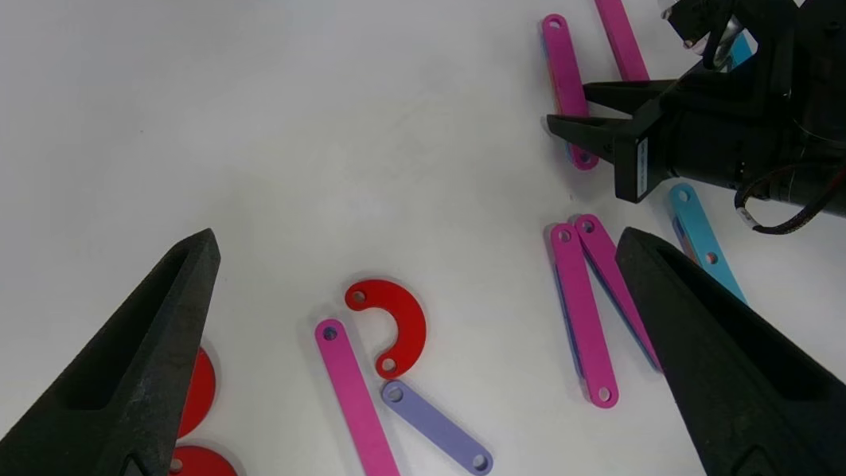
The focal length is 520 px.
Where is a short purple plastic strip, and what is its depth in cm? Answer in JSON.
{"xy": [403, 400], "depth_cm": 33.8}
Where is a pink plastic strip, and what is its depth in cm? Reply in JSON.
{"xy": [332, 337], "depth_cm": 34.2}
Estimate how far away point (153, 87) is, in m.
0.373
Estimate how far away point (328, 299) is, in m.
0.352
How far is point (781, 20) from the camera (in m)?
0.247
